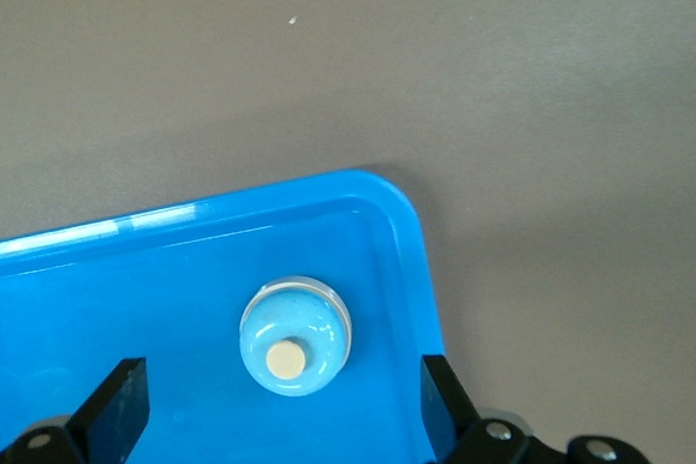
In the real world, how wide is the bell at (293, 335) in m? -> 0.061 meters
